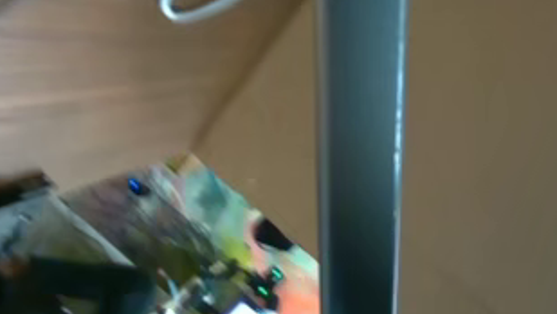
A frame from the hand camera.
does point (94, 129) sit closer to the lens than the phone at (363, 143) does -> no
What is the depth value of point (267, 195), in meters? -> around 0.976 m
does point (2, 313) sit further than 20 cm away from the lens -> yes
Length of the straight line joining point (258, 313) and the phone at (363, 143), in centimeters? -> around 248.4 cm
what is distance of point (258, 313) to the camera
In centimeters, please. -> around 245.2 cm
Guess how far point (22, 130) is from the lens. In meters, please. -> around 0.557 m
